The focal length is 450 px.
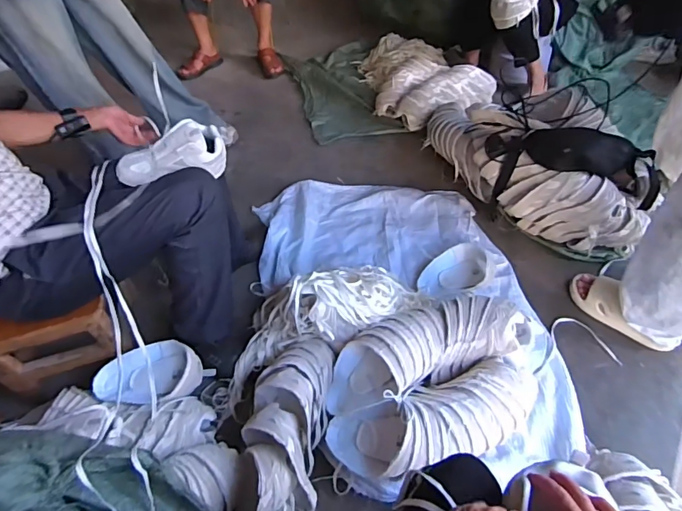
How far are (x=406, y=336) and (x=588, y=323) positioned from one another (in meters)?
0.549

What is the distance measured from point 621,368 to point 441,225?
66.8 centimetres

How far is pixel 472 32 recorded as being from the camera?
7.118ft

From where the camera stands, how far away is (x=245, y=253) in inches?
57.93

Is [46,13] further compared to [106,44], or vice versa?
[106,44]

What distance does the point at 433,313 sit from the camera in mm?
1074

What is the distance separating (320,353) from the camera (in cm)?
108.9

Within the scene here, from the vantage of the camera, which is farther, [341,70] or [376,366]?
[341,70]

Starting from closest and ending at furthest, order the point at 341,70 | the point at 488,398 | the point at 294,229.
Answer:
the point at 488,398 → the point at 294,229 → the point at 341,70

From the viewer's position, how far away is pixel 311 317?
3.516ft

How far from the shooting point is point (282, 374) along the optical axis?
1015 millimetres

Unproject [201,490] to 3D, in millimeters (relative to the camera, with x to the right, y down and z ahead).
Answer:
(-278, 471, 928)

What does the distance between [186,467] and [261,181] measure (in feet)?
3.776

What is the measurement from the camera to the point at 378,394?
1029 millimetres

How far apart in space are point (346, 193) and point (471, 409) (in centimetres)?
96.4

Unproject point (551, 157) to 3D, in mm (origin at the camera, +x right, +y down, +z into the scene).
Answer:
(597, -278, 1238)

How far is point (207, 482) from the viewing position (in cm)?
94.1

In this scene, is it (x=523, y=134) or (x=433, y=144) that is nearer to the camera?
(x=523, y=134)

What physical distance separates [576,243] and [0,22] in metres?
1.835

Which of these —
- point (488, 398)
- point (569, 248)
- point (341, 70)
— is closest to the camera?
point (488, 398)

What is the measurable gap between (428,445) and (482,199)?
34.46 inches

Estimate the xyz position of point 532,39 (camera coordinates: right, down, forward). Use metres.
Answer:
(0.794, -0.894, 1.797)

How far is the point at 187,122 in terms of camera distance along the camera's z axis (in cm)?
101.0
